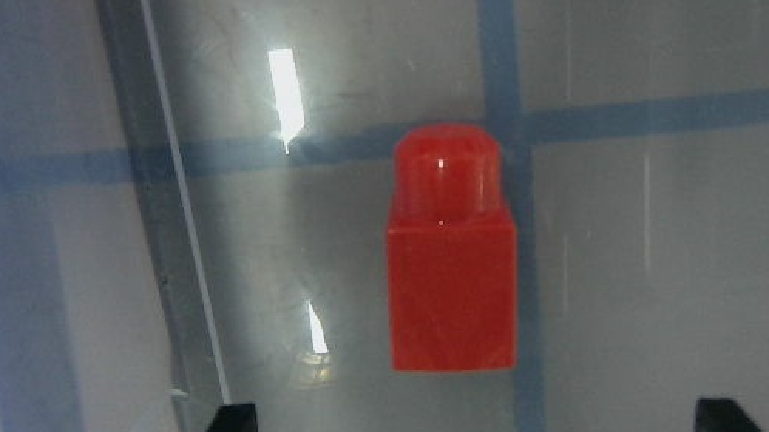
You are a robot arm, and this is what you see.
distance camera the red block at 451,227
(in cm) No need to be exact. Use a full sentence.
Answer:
Along the camera's viewing axis, the red block at 451,227 is 17 centimeters out.
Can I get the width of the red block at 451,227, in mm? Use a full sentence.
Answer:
The span of the red block at 451,227 from edge to edge is 30 millimeters.
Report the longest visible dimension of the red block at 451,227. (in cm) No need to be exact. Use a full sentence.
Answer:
The longest visible dimension of the red block at 451,227 is 6 centimeters.
